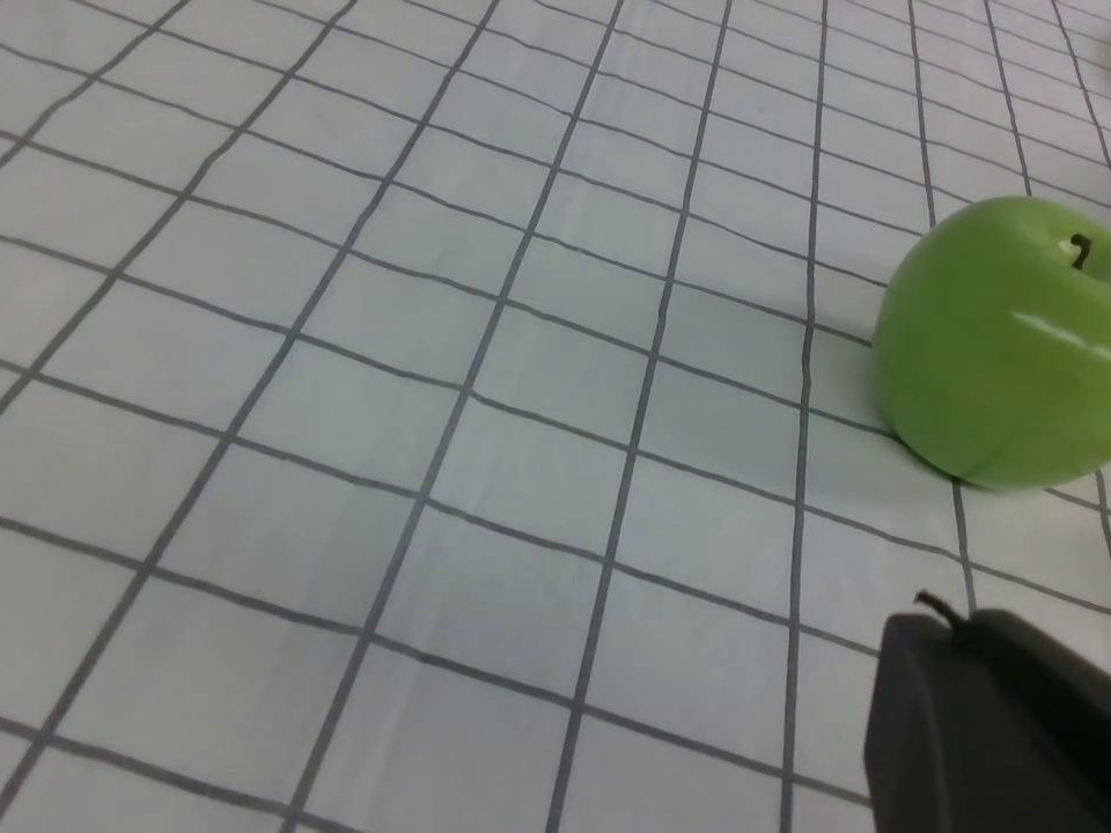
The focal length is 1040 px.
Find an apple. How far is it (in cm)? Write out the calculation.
Position in the image: (1029, 340)
Opposite edges: (943, 472), (1103, 228)
Size in the image = sqrt((1103 - 943)**2 + (472 - 228)**2) = 292 px
True size ~ 7.6 cm
Depth = focal length * true size / size in the image = 1040 * 7.6 / 292 = 27.1 cm
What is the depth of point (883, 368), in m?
0.295
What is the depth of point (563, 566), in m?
0.246
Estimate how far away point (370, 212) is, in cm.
31.4
